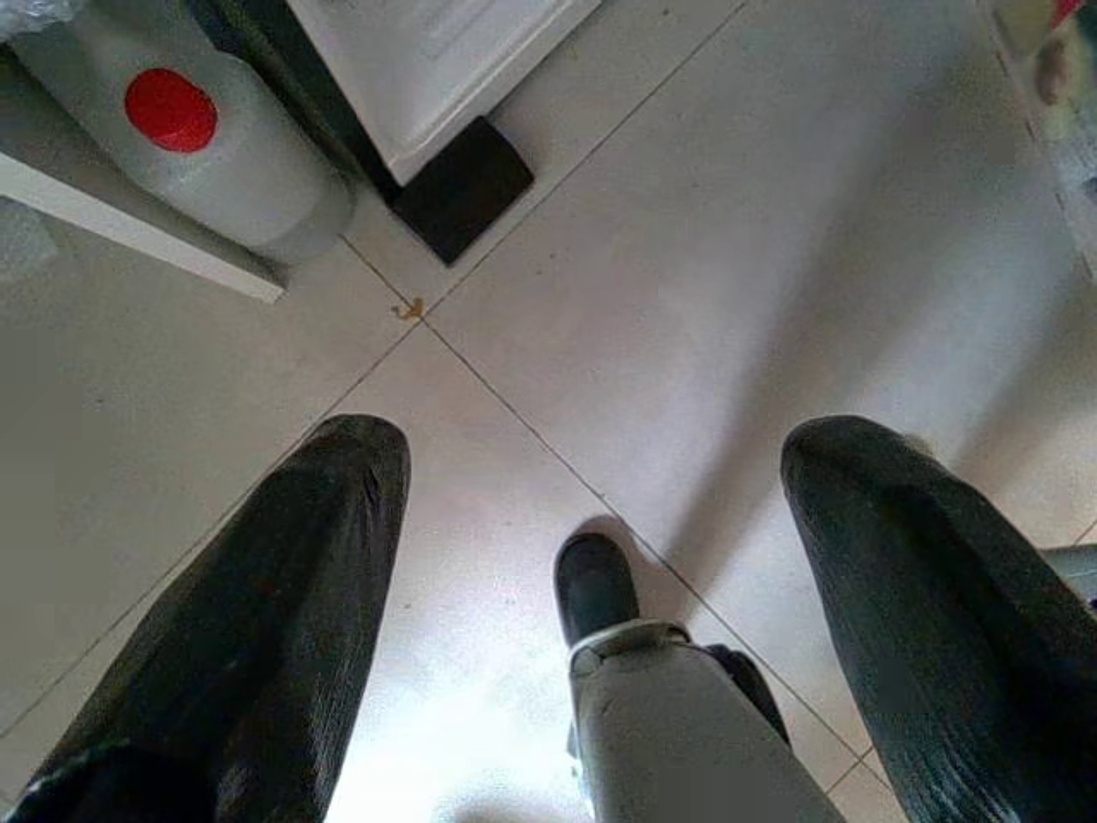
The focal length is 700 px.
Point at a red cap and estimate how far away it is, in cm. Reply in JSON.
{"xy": [173, 112], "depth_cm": 37.5}
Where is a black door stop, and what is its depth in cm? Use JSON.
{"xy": [460, 187], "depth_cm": 58.0}
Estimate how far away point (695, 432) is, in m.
0.625
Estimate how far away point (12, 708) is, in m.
0.606
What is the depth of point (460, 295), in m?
0.623
